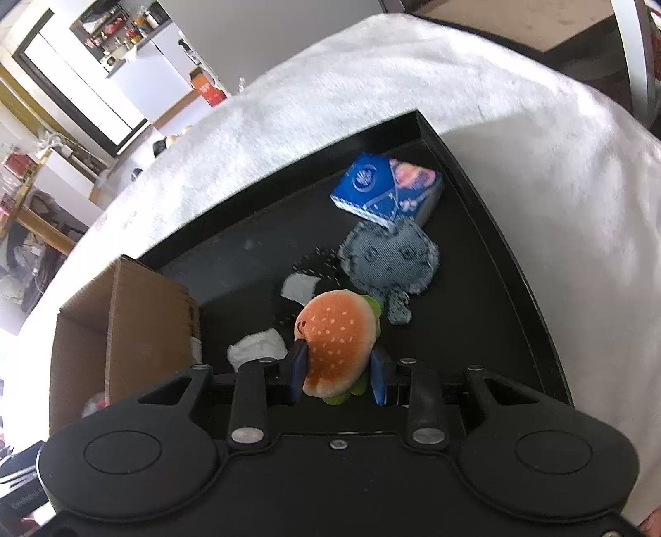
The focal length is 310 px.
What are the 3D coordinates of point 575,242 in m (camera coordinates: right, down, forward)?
(0.148, -0.020, 0.149)

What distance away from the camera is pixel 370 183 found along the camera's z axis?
0.681 feet

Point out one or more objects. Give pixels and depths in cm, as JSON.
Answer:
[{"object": "burger plush", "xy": [337, 338], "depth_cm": 13.0}, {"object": "white crumpled wad", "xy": [258, 347], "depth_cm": 18.5}, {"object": "black tray", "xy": [476, 282], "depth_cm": 17.0}, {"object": "denim plush", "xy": [391, 260], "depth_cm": 18.1}, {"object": "blue tissue pack", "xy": [386, 190], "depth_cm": 20.0}]

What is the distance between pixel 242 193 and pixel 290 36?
1269 mm

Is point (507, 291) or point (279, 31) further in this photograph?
point (279, 31)

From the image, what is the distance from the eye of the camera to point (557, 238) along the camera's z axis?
0.156 m

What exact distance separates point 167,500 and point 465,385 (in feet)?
0.282

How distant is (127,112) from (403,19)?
291.0 centimetres

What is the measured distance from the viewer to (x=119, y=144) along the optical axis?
229.3 centimetres

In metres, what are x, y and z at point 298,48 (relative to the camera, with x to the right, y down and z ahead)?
(-0.175, -1.017, 1.112)

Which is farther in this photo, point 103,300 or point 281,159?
point 281,159

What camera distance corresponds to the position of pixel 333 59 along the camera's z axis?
39.0 centimetres

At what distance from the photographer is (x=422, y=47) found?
316 mm

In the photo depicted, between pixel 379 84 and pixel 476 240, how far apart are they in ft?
0.799

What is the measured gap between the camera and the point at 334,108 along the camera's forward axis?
12.79 inches

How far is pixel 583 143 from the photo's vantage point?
0.542ft

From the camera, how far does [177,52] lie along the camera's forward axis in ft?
5.257

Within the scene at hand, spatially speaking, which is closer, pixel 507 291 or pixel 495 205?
pixel 507 291
